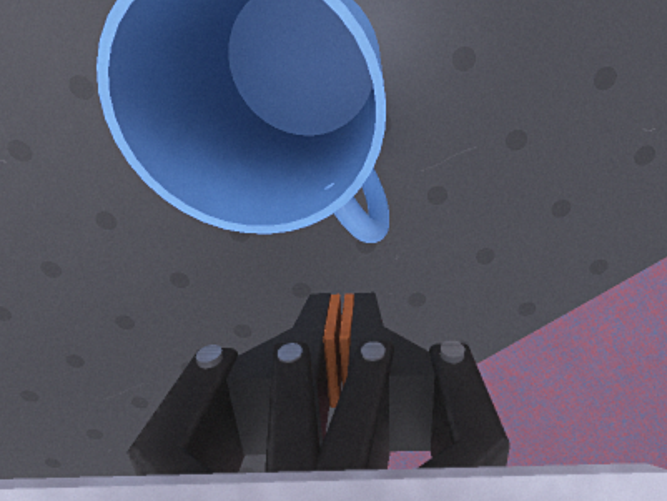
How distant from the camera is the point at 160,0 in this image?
12.7cm

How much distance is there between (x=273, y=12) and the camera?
0.208 metres

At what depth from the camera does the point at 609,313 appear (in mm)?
1208

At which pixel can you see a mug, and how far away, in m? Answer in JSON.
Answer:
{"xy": [247, 92], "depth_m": 0.230}

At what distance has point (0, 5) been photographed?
225mm

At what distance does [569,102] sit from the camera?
0.217 m

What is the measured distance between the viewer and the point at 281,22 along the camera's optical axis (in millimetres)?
210

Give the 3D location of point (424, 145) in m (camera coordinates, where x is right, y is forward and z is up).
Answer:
(0.055, 0.239, 0.062)

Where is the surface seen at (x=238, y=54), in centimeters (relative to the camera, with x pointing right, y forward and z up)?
(-4.7, 22.0, 10.3)

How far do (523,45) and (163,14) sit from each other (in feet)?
0.566

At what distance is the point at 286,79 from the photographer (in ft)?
0.736

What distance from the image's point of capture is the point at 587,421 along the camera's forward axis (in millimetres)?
1458
